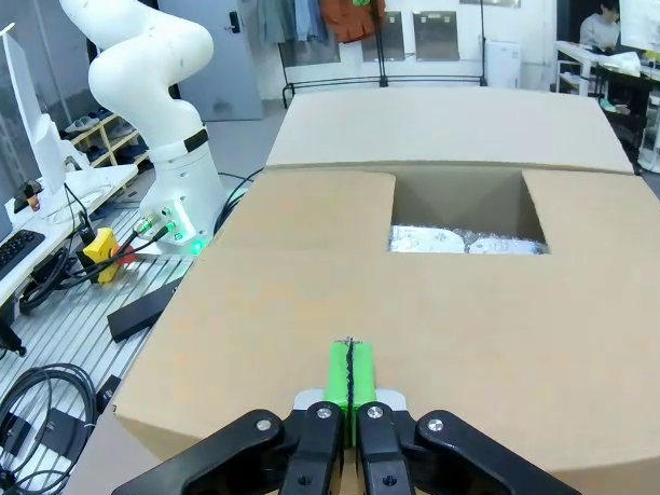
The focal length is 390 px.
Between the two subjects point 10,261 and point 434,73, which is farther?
point 434,73

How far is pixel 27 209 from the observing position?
87.8 cm

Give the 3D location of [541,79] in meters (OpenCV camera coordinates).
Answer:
(2.221, -1.782, 3.430)

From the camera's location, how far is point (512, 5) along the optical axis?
9.976 feet

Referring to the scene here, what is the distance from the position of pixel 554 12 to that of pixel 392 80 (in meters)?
1.920

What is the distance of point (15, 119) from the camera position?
1.939 meters

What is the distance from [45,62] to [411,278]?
322.4 centimetres

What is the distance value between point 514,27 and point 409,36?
1.102 metres

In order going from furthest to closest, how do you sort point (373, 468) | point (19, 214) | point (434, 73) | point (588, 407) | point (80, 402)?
point (434, 73) → point (19, 214) → point (80, 402) → point (588, 407) → point (373, 468)

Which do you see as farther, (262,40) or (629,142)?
(262,40)

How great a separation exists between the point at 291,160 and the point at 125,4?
0.488 meters

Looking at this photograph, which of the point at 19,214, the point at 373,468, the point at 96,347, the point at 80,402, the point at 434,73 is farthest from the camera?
the point at 434,73

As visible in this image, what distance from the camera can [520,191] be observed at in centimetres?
30.0

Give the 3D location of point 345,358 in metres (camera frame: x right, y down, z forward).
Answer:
(0.005, 0.038, 0.131)

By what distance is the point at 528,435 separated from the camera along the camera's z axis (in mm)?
117

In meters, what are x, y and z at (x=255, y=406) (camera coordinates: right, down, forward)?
(-0.030, 0.063, 0.146)

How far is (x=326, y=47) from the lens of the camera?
371.6 centimetres

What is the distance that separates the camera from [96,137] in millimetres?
2664

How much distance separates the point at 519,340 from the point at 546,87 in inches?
171.25

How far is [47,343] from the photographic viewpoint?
1.799 feet

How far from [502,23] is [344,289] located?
4133 millimetres

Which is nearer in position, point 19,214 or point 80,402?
point 80,402

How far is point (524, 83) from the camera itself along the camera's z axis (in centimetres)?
352.4
